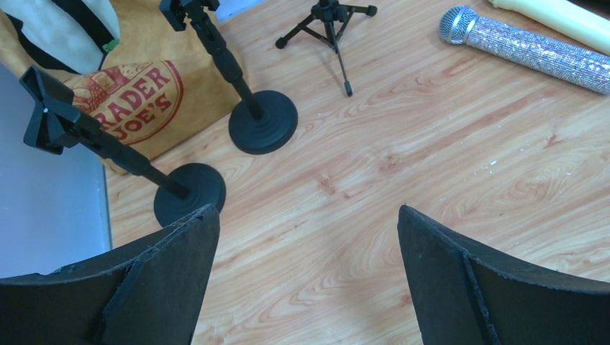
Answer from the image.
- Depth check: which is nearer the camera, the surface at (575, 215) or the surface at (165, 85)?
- The surface at (575, 215), by the look of it.
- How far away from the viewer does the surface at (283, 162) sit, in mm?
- Approximately 449 millimeters.
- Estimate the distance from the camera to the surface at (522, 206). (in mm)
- Close to 355 millimeters.
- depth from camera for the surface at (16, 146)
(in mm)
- The depth is 439 millimeters.
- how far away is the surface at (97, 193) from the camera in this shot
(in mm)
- The surface at (97, 193) sits about 523 millimeters away.
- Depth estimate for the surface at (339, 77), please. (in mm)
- Roughly 491 millimeters.
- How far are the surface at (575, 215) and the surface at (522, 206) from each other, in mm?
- About 52 millimeters, straight-line.
